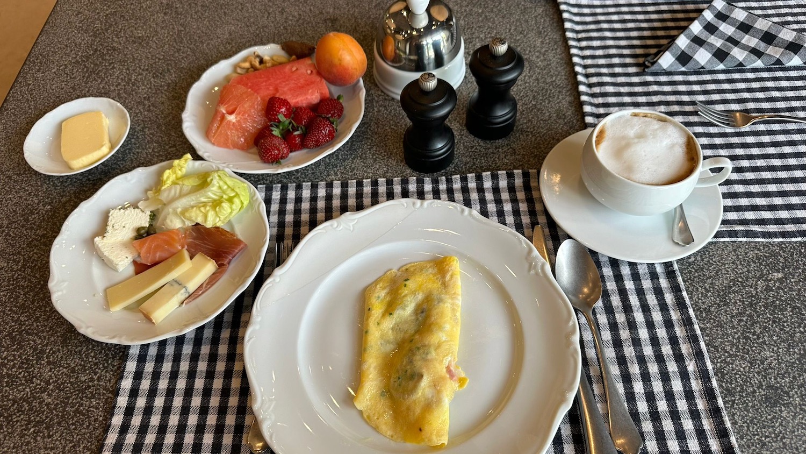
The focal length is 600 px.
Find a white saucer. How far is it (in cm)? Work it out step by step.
Location: (614, 222)
Edge pixels: (540, 184), (706, 242)
Size in pixels = sqrt((706 - 540)^2 + (242 - 184)^2) = 176 px
Real size ≈ 15.5 cm
Distance from the camera = focal length * real size / size in pixels = 600 * 15.5 / 176 = 52.8 cm
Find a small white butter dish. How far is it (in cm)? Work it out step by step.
Location: (51, 134)
Edge pixels: (24, 156), (125, 109)
Size in pixels = sqrt((125 - 24)^2 + (156 - 109)^2) = 111 px
Real size ≈ 11.8 cm
Distance from the camera = focal length * real size / size in pixels = 600 * 11.8 / 111 = 63.8 cm
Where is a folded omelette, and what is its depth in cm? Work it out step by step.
Location: (412, 352)
Edge pixels: (404, 440), (420, 263)
Size in pixels = sqrt((420 - 404)^2 + (440 - 263)^2) = 178 px
Real size ≈ 13.7 cm
Distance from the camera = focal length * real size / size in pixels = 600 * 13.7 / 178 = 46.2 cm
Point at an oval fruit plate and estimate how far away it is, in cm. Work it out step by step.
Location: (250, 157)
Edge pixels: (182, 115), (358, 123)
Size in pixels = sqrt((358 - 182)^2 + (123 - 115)^2) = 176 px
Real size ≈ 18.4 cm
Distance from the camera = focal length * real size / size in pixels = 600 * 18.4 / 176 = 62.7 cm
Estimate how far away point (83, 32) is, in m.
0.769
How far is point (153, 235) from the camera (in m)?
0.538
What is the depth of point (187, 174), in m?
0.580
